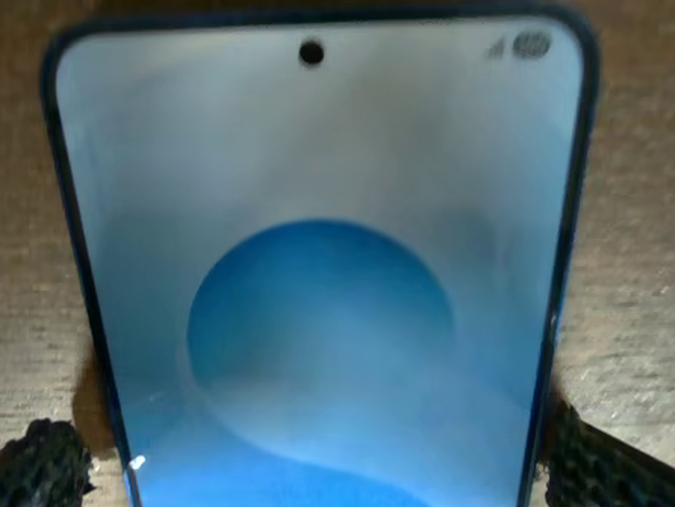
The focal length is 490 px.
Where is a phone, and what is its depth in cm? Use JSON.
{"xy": [321, 161], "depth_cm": 7.3}
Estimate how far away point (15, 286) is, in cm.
8.8
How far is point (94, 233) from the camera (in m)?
0.08
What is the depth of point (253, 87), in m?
0.07
